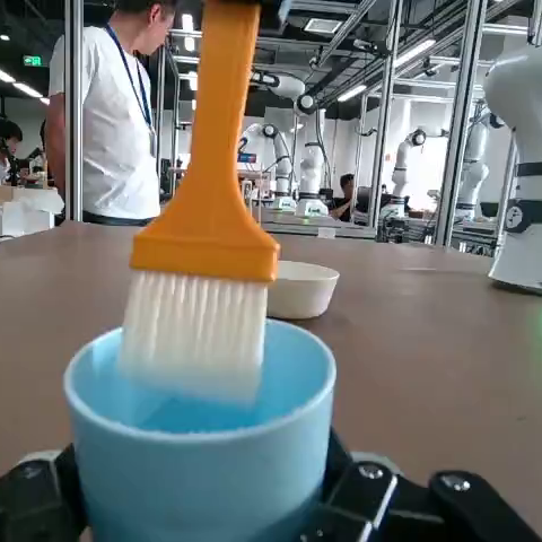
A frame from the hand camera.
| fingertips nearer the plate @ [300, 288] or the blue cup @ [201, 447] | The blue cup. |
